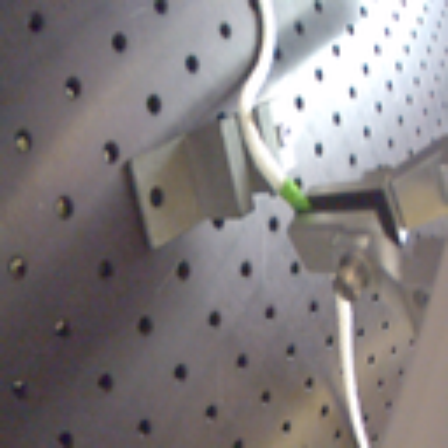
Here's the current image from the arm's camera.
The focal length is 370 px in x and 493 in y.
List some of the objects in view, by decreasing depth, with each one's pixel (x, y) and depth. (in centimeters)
- perforated metal panel: [218, 337]; 17.2 cm
- metal bracket: [180, 183]; 15.4 cm
- white cable: [264, 159]; 14.5 cm

